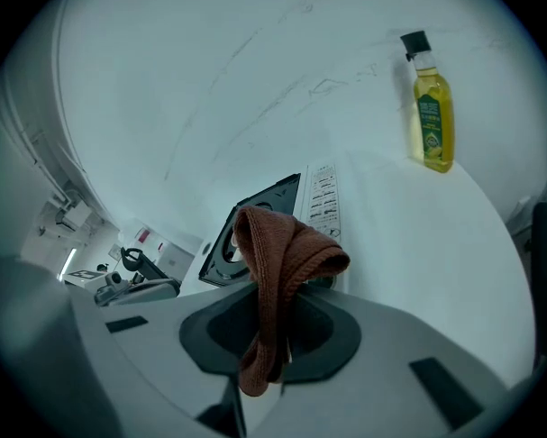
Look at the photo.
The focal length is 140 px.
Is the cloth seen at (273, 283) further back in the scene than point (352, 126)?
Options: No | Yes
No

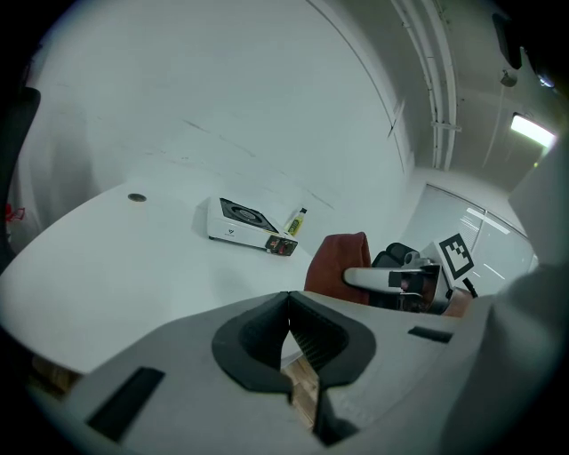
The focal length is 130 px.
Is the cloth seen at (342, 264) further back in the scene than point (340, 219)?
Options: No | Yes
No

